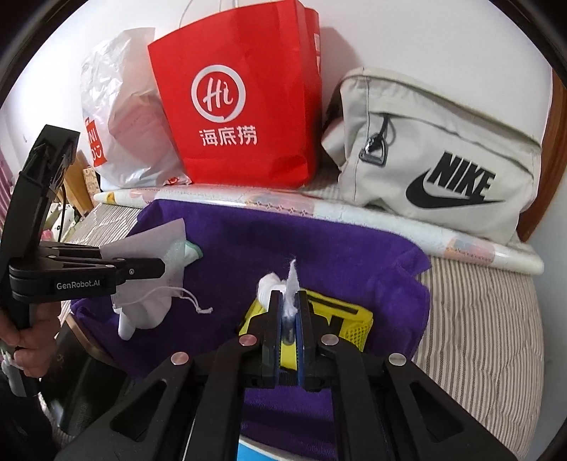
lens-to-spot at pixel (182, 123) distance: 27 cm
lens-to-spot at pixel (197, 367) distance: 6 cm
lens-to-spot at pixel (233, 259) distance: 24 cm
lens-to-spot at pixel (434, 181) distance: 20 cm
lens-to-spot at pixel (196, 345) distance: 17 cm
lens-to-spot at pixel (272, 342) distance: 7 cm
